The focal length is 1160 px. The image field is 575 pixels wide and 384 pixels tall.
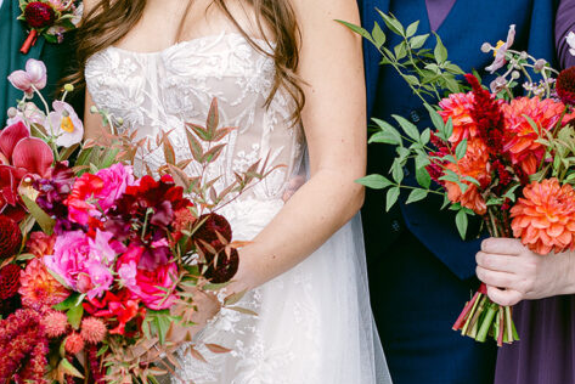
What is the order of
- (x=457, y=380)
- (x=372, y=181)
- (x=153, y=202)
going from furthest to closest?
(x=457, y=380) > (x=372, y=181) > (x=153, y=202)

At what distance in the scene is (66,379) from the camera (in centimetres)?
201

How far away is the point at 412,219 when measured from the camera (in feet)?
8.96

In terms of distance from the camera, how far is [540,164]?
2259mm

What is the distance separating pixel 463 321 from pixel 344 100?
1.80 feet

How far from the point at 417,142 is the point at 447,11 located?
500 millimetres

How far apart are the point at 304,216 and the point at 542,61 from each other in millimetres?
573

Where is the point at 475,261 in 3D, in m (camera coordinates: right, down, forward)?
(0.44, 0.16, 2.68)

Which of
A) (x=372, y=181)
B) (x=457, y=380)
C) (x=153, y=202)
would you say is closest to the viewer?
(x=153, y=202)

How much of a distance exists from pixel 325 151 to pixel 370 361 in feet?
1.59

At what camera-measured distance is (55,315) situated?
6.28 feet

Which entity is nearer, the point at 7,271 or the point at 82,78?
the point at 7,271

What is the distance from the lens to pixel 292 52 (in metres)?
2.46

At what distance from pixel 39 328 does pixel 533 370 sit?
1242mm

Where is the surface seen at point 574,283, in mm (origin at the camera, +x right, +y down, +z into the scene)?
(608, 195, 2465)

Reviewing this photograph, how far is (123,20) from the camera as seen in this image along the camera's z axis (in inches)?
102

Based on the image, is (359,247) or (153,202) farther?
(359,247)

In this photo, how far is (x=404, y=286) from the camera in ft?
9.32

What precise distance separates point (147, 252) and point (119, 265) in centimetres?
5

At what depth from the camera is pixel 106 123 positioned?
7.70 ft

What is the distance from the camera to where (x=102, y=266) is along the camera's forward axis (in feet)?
6.23

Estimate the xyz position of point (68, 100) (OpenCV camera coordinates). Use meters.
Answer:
(-0.50, -0.21, 2.66)

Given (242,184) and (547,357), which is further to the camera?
(547,357)
